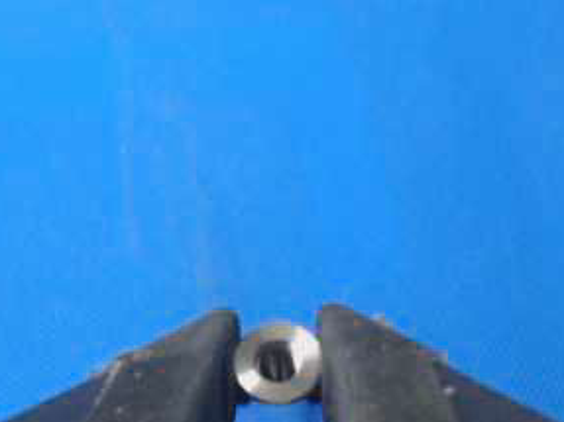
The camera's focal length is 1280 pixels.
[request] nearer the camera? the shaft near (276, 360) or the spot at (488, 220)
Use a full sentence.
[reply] The nearer to the camera, of the shaft near (276, 360) and the spot at (488, 220), is the shaft near (276, 360).
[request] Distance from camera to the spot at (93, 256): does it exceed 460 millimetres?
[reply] No
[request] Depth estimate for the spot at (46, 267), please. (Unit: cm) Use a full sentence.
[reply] The camera is separated from the spot at (46, 267) by 26.7 centimetres.
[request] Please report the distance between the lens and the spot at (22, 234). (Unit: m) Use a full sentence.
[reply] The spot at (22, 234) has a depth from the camera of 0.271 metres.
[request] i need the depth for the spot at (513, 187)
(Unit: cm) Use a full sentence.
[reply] In this image, the depth of the spot at (513, 187) is roughly 28.6 centimetres.
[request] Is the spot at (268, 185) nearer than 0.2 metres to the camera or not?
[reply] No
